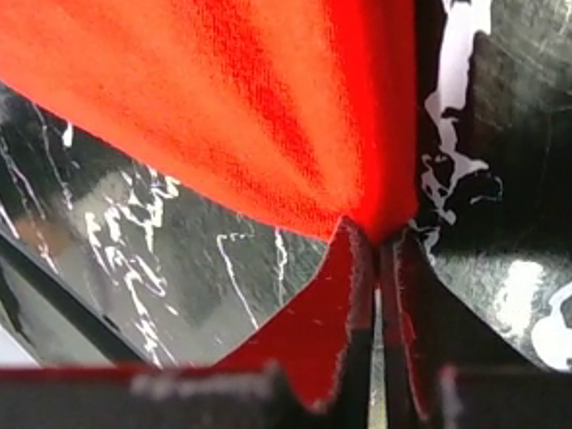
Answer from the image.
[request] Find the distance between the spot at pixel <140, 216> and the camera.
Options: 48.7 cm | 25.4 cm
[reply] 25.4 cm
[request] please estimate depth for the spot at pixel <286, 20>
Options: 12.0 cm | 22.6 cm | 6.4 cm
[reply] 12.0 cm
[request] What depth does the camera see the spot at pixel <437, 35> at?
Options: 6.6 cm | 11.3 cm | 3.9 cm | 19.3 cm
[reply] 11.3 cm
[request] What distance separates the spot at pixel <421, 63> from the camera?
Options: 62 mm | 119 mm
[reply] 119 mm
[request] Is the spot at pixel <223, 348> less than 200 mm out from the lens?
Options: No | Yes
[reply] No
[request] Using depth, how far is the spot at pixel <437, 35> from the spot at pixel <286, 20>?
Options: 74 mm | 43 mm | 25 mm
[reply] 25 mm
